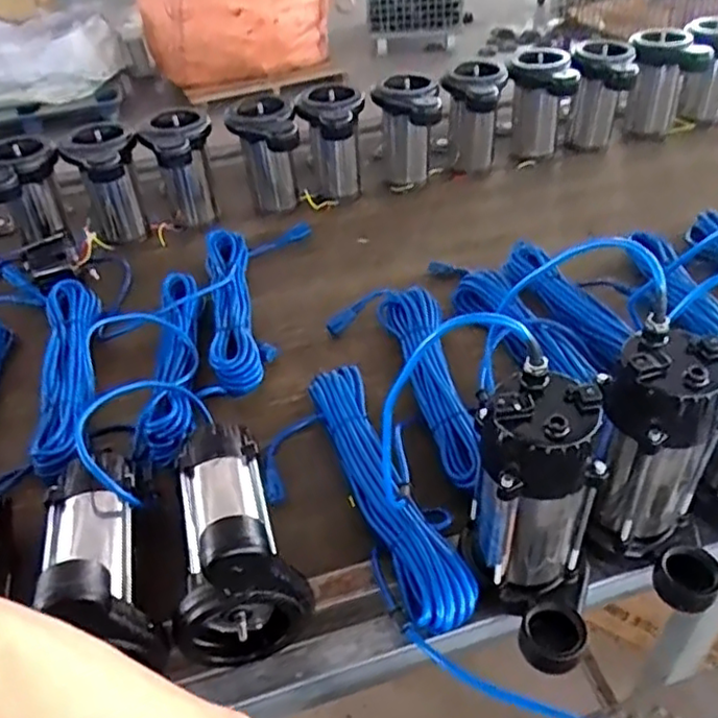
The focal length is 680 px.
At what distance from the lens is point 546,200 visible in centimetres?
128.7

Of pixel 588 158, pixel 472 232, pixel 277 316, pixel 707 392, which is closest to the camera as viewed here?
pixel 707 392

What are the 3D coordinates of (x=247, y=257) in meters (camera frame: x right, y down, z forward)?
(-0.186, -0.170, 1.131)

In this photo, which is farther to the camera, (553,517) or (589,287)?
(589,287)

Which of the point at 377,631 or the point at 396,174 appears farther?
the point at 396,174

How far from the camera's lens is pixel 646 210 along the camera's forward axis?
121.1cm

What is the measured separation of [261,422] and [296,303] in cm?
21.7

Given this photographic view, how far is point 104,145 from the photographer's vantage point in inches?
44.07

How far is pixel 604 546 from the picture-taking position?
66.7 centimetres

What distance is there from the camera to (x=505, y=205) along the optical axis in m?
1.278

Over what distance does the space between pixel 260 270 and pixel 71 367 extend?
34.9 centimetres

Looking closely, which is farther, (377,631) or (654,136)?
(654,136)

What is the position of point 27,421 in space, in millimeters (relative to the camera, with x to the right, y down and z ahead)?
(-504, 94, 1030)

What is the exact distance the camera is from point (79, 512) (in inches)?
26.91

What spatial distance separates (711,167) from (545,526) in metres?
0.993

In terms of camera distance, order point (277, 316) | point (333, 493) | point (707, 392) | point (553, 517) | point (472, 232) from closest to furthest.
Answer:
point (707, 392) → point (553, 517) → point (333, 493) → point (277, 316) → point (472, 232)

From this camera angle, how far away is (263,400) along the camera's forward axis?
90.2cm

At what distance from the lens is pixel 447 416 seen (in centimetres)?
79.8

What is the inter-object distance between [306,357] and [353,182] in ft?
1.584

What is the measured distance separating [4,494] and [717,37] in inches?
57.89

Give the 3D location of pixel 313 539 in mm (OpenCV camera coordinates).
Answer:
(-50, 200, 751)

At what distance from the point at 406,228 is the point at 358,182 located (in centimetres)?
15.9

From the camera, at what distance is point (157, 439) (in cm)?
79.7
